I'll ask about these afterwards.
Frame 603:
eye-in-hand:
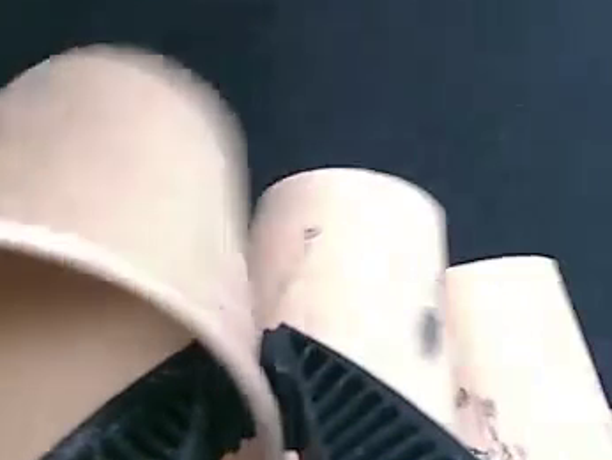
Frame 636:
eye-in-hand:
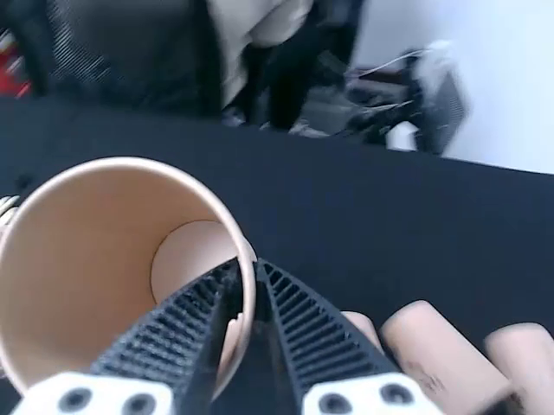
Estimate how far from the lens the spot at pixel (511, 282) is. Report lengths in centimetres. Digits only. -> 40.9
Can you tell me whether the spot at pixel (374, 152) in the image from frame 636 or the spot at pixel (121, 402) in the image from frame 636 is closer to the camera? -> spot at pixel (121, 402) in the image from frame 636
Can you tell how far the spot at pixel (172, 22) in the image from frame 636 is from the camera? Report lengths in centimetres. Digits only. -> 61.7
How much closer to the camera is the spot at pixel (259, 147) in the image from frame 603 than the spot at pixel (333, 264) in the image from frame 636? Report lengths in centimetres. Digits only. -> 15.9
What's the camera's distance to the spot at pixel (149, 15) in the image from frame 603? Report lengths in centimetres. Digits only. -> 23.8
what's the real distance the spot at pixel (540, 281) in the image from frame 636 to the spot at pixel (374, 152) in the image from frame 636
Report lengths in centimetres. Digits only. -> 23.1
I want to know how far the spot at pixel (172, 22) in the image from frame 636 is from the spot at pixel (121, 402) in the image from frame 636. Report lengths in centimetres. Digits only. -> 64.3
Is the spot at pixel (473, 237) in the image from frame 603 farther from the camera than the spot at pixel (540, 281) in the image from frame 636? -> No
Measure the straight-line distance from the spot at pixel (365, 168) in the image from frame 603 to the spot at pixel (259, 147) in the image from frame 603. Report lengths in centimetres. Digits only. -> 4.4
